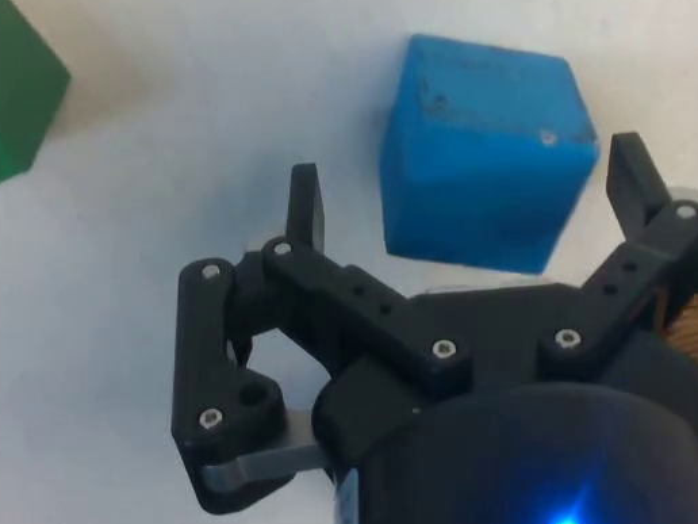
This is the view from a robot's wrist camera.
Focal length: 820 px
Question: Is there a blue block in view? Answer yes or no.
Answer: Yes

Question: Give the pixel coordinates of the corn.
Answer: This photo doesn't show any corn.

